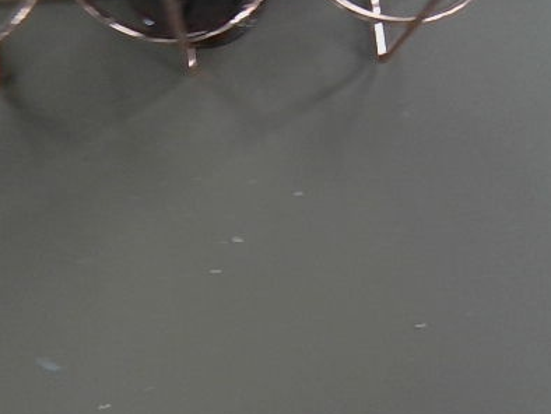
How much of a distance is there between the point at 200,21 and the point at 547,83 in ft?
0.536

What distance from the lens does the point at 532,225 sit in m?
0.304

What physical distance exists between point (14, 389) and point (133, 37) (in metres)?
0.161

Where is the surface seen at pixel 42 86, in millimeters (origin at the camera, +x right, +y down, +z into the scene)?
(-102, -53, 289)

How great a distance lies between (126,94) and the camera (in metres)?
0.293

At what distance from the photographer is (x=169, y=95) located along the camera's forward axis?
294mm

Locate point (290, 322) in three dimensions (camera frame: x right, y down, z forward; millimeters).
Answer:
(7, 53, 295)

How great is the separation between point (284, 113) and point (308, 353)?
0.110m

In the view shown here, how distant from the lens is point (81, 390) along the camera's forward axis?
283 millimetres

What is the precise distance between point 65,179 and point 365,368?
15.9cm

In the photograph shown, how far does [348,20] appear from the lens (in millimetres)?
303

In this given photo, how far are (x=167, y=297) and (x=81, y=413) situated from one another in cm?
6.3

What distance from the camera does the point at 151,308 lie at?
0.288 meters

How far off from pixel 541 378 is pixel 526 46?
0.511 feet

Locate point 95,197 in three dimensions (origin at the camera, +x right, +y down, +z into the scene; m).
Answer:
(-0.079, -0.004, 0.287)

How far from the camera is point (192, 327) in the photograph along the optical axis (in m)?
0.288

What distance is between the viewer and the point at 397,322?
299 mm

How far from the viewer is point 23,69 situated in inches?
11.40
